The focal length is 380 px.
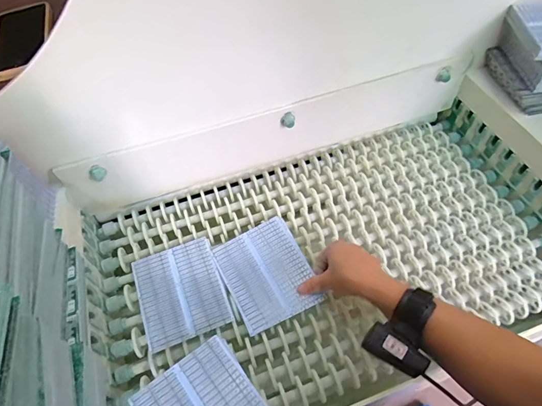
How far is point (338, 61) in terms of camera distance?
0.946 m

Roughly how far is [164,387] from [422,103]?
63.8 cm

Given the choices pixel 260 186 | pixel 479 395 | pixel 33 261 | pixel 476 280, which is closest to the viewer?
pixel 33 261

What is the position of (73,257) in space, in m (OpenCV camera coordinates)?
(-0.245, 0.067, 0.470)

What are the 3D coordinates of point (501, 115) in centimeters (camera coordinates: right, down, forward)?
(38.2, -14.5, 62.6)

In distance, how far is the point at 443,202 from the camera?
643 millimetres

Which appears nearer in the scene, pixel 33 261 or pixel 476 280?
pixel 33 261

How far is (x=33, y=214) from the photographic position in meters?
0.390

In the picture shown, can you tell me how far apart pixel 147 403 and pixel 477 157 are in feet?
2.197

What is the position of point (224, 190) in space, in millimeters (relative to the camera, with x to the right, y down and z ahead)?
(-83, -23, 675)

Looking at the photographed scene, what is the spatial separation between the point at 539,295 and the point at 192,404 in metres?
0.500

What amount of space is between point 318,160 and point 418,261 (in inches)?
9.94

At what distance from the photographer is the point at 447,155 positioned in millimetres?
693

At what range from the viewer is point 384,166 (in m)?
0.693

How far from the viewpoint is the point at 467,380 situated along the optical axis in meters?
0.408

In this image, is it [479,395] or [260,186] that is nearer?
[479,395]

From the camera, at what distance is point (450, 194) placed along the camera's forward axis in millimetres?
650

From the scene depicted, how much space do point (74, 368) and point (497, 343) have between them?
423 millimetres

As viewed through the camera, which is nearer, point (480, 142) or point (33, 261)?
point (33, 261)

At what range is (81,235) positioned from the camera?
1.867 feet

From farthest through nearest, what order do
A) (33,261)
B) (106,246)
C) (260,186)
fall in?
(260,186) → (106,246) → (33,261)

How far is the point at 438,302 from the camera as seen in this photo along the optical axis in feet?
1.404

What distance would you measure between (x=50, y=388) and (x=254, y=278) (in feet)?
0.983
